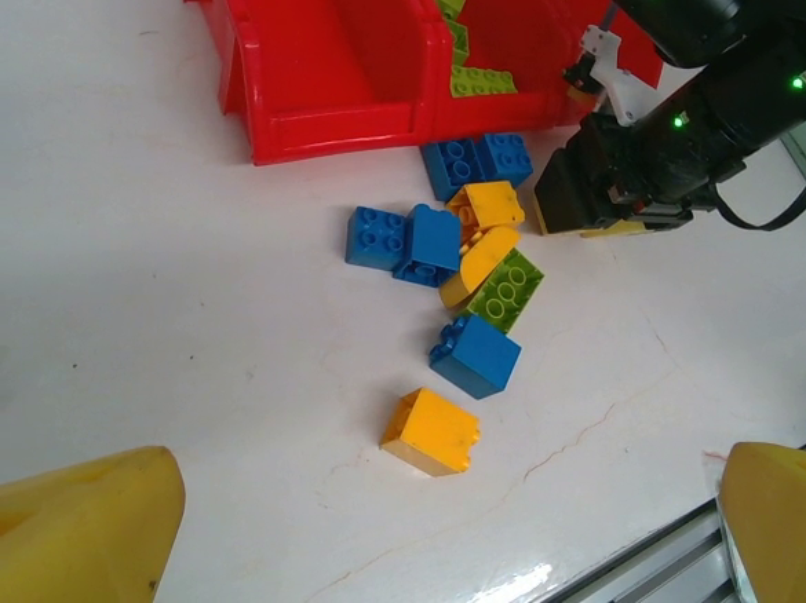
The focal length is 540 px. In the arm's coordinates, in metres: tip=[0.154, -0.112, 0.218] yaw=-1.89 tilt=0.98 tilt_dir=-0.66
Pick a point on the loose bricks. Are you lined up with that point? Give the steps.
Loose bricks: pixel (478, 355)
Spot straight below the gripper: (260, 513)
Gap right in the picture ≈ 0.106 m
Gap up in the picture ≈ 0.084 m
Picture right, in the arm's axes = (cos(yaw), sin(yaw)) = (cos(-1.89), sin(-1.89)) = (-0.314, -0.949)
Picture up, in the arm's axes = (-sin(yaw), cos(yaw)) = (0.949, -0.314)
Move = gap right × picture right + gap up × picture up = 0.106 × (-0.314, -0.949) + 0.084 × (0.949, -0.314) = (0.046, -0.127) m
Goal = tip + move = (0.154, -0.112) + (0.046, -0.127) = (0.200, -0.239) m
Distance to move = √(0.046² + (-0.127)²) = 0.135 m
Lined up (within 0.02 m)? 0.135 ≥ 0.02, so no
